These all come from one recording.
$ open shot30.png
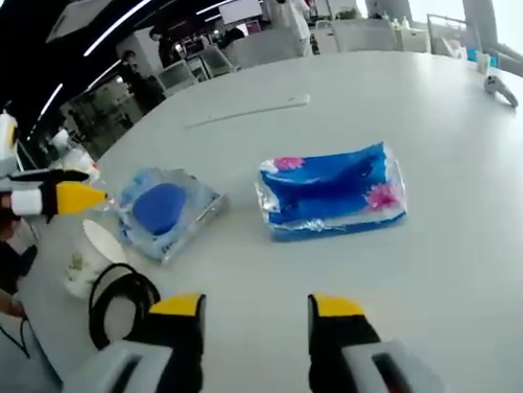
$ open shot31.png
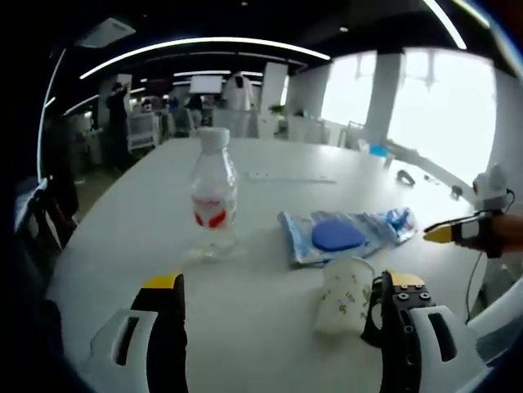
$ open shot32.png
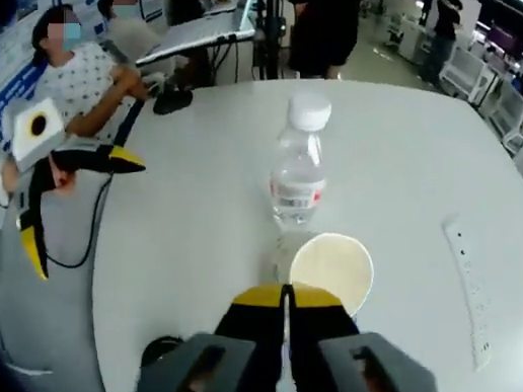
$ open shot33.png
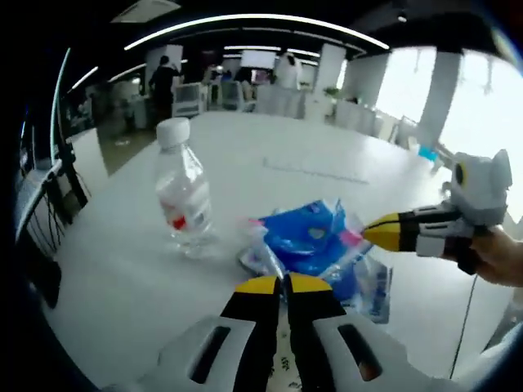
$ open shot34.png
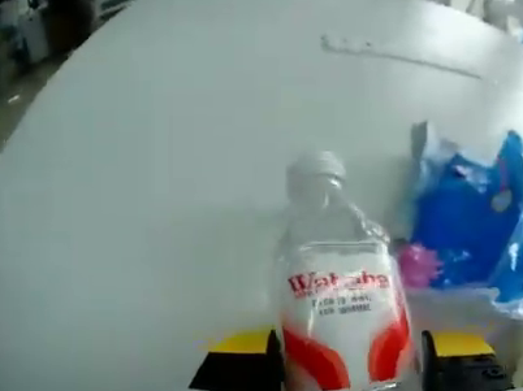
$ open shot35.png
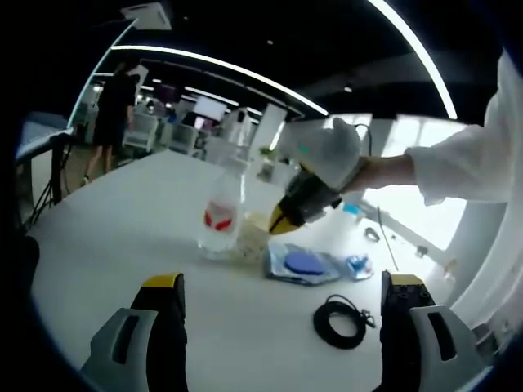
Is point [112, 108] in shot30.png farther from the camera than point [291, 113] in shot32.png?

Yes.

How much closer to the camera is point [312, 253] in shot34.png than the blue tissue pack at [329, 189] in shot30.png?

11.4 centimetres.

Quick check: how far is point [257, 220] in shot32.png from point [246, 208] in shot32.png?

2.3 centimetres.

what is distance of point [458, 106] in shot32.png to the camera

48.1 centimetres.

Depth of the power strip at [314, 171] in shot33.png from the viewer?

44.8 centimetres.

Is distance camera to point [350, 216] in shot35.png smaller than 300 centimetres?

Yes.

